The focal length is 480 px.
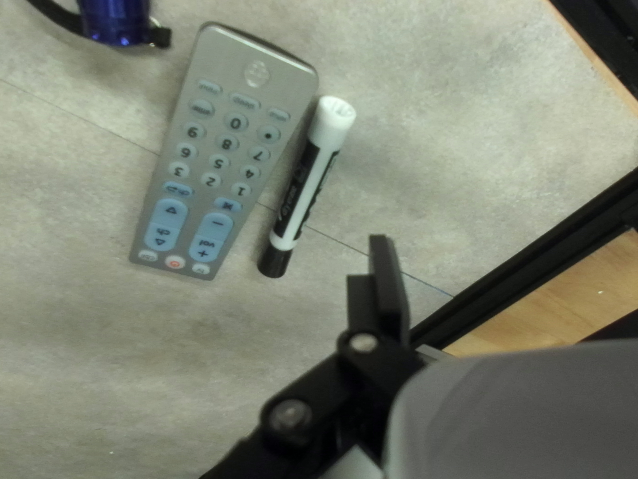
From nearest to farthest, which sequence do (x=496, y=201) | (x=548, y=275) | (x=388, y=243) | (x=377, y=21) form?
(x=388, y=243)
(x=377, y=21)
(x=496, y=201)
(x=548, y=275)

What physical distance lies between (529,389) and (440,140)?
19.2 centimetres

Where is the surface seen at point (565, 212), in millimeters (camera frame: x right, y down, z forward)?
(153, -17, 287)

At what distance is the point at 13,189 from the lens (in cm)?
26.1

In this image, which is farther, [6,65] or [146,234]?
[146,234]

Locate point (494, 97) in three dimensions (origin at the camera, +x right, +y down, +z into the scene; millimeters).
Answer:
(86, -69, 229)

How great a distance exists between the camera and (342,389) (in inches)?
3.96

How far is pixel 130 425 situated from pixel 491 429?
0.470 metres

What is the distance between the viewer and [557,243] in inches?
11.43

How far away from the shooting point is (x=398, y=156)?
0.253 meters

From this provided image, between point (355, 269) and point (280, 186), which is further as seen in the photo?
point (355, 269)

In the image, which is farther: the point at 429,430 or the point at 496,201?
the point at 496,201

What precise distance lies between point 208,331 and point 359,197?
0.167m

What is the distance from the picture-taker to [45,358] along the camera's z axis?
378 millimetres

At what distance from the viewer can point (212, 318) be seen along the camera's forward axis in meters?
0.353

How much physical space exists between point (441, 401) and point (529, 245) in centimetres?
26.4

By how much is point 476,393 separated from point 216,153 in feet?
0.566

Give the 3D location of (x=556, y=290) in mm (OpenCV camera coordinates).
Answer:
(179, 39, 347)

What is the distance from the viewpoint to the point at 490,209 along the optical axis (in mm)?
283

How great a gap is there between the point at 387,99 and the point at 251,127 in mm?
69

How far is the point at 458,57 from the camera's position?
21.5cm

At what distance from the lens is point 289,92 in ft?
0.637

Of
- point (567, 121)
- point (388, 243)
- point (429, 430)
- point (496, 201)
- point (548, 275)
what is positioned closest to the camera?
point (429, 430)
